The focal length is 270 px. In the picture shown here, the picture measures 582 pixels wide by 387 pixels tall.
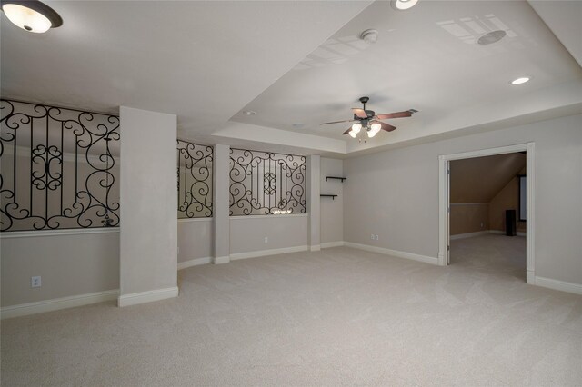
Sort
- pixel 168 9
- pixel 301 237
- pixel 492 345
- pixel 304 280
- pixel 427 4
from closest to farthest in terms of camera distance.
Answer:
pixel 168 9, pixel 427 4, pixel 492 345, pixel 304 280, pixel 301 237

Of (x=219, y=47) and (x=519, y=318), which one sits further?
(x=519, y=318)

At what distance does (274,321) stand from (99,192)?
7.08m

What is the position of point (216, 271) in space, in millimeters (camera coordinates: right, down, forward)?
(-1311, 1376, 4820)

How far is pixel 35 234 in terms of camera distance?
316cm

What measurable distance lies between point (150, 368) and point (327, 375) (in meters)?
1.35

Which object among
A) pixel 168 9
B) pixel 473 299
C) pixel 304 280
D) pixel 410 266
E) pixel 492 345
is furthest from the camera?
pixel 410 266

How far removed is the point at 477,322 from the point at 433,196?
2936mm

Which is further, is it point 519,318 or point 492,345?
point 519,318

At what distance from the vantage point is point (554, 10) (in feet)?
5.80

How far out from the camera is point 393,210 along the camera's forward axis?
600cm

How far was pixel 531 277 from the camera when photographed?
402 cm

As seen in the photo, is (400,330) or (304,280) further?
(304,280)

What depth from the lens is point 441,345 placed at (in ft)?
7.79

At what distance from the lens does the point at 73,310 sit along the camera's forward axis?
3.21 m

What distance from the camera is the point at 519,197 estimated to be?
29.2ft

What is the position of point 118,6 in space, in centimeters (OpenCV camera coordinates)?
(-103, -112, 163)

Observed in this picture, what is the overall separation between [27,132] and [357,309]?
21.6 ft

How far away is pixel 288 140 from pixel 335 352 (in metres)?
4.03

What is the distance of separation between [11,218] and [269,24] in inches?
135

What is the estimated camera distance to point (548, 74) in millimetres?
3074

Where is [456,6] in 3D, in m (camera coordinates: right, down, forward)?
(1.21, -1.37, 1.99)

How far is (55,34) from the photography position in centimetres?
190
